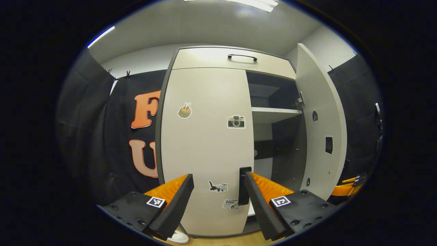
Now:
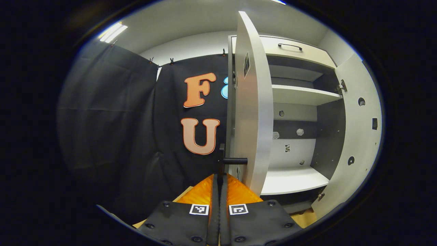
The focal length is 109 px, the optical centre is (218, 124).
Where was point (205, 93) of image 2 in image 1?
[152, 113]
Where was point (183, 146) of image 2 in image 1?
[134, 168]
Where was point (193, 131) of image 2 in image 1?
[141, 153]
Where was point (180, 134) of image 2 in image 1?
[130, 156]
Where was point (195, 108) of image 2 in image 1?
[142, 129]
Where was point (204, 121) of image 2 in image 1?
[150, 144]
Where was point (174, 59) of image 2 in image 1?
[131, 72]
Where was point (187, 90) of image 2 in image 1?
[136, 108]
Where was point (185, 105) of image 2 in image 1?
[132, 125]
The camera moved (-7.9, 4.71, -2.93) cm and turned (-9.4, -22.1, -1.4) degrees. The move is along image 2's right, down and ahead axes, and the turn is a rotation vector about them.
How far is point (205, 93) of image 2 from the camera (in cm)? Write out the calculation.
Same point in image 1: (152, 113)
Lens distortion: too large to triangulate
Estimated depth: about 78.6 cm
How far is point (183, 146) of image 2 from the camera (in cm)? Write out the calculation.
Same point in image 1: (134, 168)
Lens distortion: too large to triangulate
Estimated depth: about 84.5 cm
